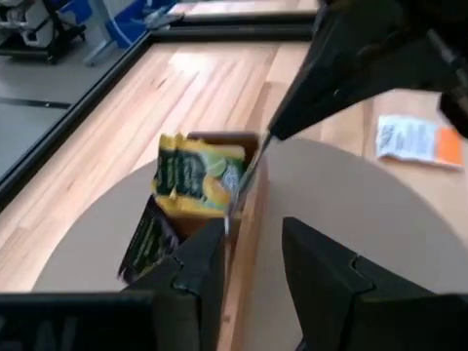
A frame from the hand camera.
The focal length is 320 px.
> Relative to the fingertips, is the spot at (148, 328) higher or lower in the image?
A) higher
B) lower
B
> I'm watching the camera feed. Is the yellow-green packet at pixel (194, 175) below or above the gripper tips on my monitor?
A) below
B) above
B
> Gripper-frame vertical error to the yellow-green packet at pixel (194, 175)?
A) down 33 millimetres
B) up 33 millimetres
A
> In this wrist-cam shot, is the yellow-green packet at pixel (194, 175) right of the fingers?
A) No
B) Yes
A
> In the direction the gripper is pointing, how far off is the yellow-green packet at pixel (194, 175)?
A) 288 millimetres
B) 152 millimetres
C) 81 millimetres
B
